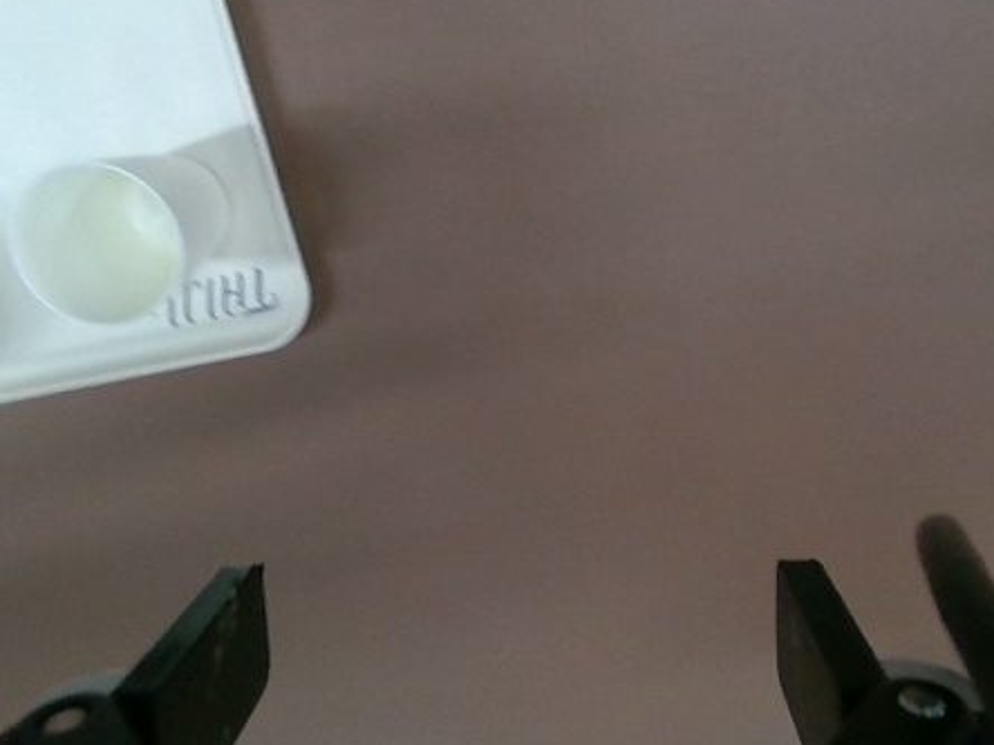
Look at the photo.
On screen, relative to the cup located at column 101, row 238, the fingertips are lower.
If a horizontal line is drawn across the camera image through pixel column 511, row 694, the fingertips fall above it.
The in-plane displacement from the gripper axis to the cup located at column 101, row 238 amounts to 224 millimetres to the left and 40 millimetres up.
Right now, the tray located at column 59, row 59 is 404 millimetres from the gripper tips.
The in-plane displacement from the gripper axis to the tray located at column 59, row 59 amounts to 249 millimetres to the left and 130 millimetres up.
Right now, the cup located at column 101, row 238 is 357 millimetres from the gripper tips.
